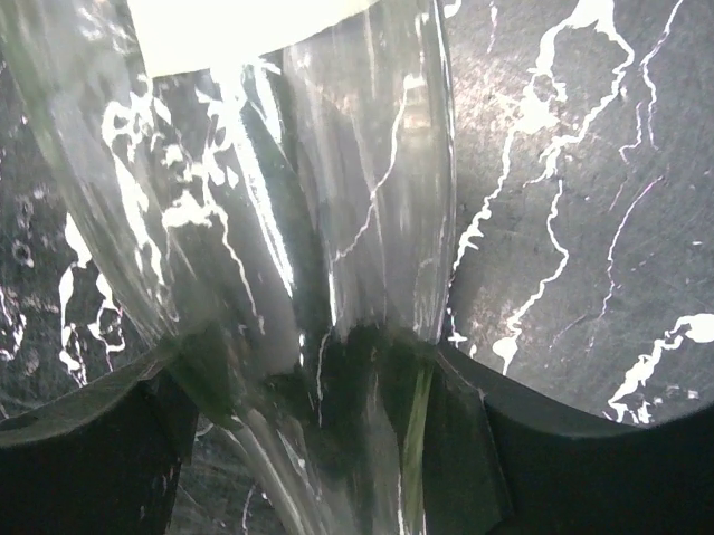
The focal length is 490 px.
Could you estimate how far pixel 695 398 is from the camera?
157mm

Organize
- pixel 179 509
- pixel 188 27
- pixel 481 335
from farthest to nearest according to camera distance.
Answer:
pixel 179 509 > pixel 481 335 > pixel 188 27

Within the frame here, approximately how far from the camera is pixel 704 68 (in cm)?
13.4

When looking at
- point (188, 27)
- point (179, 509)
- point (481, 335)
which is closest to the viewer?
point (188, 27)

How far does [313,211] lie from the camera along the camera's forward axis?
14.1cm

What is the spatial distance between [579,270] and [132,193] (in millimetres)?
137

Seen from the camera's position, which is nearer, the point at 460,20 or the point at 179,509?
the point at 460,20

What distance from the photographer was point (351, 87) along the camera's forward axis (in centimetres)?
13.3

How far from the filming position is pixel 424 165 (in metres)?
0.14

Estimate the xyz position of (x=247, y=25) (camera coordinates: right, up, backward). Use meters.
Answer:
(-0.030, 0.066, -0.130)

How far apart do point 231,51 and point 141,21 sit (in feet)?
0.10

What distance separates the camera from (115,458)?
0.245ft

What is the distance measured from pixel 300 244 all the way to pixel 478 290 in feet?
0.18

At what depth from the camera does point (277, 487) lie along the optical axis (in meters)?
0.16

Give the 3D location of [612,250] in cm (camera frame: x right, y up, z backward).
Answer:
(7.4, 0.5, -14.7)

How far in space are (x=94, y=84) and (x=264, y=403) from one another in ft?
0.36

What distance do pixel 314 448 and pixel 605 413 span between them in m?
0.09

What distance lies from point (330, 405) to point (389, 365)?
0.073 ft

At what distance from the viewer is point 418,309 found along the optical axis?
15.1cm

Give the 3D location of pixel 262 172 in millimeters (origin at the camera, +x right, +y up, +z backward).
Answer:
(-28, 27, -138)

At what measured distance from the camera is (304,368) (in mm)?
151

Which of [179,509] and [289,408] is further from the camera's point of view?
[179,509]
